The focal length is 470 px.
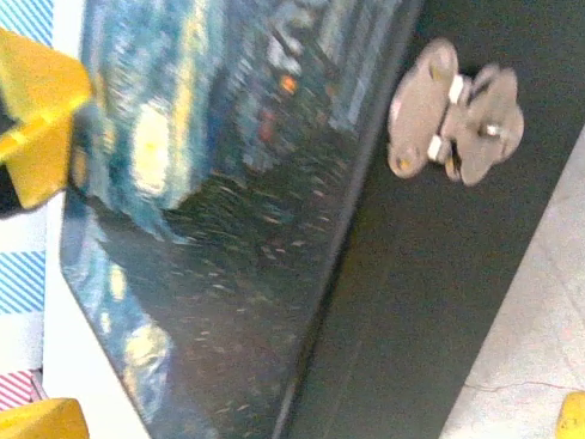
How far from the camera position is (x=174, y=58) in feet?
0.454

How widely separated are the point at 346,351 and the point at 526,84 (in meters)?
0.071

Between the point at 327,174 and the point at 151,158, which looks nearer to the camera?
the point at 327,174

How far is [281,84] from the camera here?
0.099m

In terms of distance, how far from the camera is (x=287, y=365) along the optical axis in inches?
3.77

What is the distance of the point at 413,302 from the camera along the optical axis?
0.111 m

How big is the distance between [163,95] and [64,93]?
5.9 cm

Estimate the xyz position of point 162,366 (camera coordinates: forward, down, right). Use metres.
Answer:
(0.143, 0.045, -0.040)

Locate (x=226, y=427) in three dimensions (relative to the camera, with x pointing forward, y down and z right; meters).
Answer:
(0.113, 0.051, -0.016)

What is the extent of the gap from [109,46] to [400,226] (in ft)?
0.457

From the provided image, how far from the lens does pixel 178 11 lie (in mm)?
136

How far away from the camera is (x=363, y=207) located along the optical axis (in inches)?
3.36

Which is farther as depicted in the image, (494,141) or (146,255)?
(146,255)

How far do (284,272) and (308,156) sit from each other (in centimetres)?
2.4

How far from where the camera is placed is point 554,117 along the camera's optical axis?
4.62 inches

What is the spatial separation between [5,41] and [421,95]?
0.503ft

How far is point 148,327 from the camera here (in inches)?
5.97

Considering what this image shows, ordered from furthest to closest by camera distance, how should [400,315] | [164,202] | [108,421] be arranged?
[108,421] → [164,202] → [400,315]

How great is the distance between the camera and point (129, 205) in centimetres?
16.5

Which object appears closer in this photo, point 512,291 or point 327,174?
point 327,174

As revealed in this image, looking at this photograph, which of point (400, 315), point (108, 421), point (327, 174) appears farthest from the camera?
point (108, 421)

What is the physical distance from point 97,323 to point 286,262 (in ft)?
0.414

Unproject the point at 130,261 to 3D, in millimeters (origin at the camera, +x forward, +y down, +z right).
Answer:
(164, 15, -56)
